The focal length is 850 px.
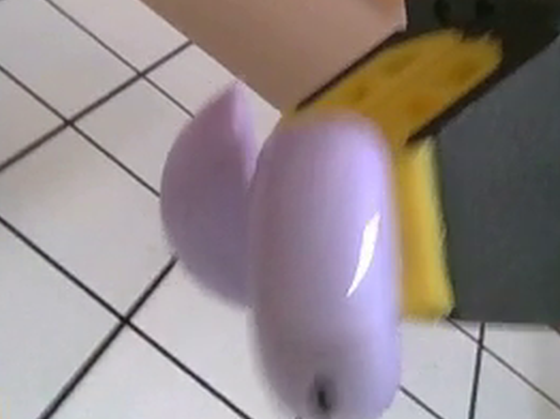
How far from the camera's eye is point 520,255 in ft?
0.528

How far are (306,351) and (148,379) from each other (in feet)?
0.982

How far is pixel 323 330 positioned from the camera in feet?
0.368

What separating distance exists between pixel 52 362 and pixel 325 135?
0.283 m

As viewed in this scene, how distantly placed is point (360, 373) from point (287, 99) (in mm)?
640

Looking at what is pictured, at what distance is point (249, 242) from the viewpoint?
120 millimetres

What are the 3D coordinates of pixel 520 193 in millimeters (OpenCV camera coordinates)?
(45, -3, 158)

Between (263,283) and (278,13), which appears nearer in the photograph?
(263,283)

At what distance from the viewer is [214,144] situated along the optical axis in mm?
130

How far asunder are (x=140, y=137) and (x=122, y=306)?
0.142 m

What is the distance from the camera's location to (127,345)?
1.333 ft

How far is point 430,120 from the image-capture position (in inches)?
5.96

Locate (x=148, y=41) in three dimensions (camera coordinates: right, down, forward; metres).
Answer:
(-0.098, -0.125, 0.621)

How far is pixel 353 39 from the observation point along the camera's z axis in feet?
2.307

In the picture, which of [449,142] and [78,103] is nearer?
[449,142]

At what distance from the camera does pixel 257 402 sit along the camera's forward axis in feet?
1.413

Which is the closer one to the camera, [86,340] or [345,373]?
[345,373]
